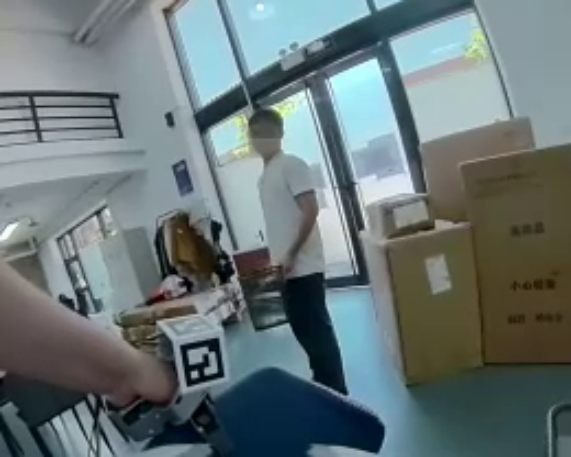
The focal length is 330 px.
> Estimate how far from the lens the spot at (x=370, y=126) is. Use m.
3.58 meters
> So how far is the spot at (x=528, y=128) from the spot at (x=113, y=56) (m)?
5.77 meters
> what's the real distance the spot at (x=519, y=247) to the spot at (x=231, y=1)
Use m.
4.51 meters
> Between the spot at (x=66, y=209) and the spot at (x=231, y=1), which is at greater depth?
the spot at (x=66, y=209)
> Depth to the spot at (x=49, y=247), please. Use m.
6.15 meters
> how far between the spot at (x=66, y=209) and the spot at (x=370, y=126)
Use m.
5.83 meters
